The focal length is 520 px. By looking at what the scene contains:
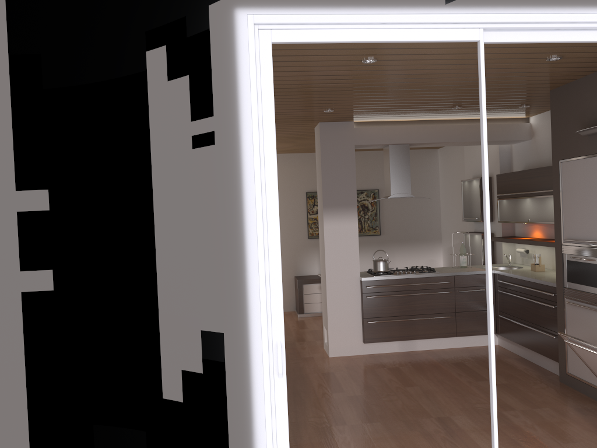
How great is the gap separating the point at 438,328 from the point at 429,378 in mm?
1039

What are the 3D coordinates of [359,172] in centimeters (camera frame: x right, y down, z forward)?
(106, -88, 896)

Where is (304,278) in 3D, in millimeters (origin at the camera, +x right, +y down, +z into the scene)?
(91, 891, 8453)

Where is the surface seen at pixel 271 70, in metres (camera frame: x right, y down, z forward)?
(-0.12, -0.72, 2.44)

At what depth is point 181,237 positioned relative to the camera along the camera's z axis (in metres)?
2.37

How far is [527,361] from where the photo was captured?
17.9 ft

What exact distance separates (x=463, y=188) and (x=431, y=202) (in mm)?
1708

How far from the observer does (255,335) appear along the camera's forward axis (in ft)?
7.93

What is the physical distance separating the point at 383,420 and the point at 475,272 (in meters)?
2.60

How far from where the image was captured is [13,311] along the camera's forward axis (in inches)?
90.6

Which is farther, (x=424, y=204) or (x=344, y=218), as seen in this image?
(x=424, y=204)

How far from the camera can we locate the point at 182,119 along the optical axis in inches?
93.2

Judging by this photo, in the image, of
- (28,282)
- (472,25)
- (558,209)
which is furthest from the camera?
(558,209)

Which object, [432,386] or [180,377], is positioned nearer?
[180,377]

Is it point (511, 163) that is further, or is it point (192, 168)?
point (511, 163)

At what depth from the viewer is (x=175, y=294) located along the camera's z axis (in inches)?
93.5

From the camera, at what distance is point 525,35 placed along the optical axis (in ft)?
8.50

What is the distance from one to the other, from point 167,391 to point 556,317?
13.0 ft

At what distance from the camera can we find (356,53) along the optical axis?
133 inches

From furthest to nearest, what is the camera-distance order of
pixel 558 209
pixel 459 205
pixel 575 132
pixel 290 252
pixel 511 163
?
pixel 290 252
pixel 459 205
pixel 511 163
pixel 558 209
pixel 575 132

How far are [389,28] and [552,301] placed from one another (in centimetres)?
358

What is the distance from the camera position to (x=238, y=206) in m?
2.40

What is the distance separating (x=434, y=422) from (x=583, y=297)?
5.61 feet
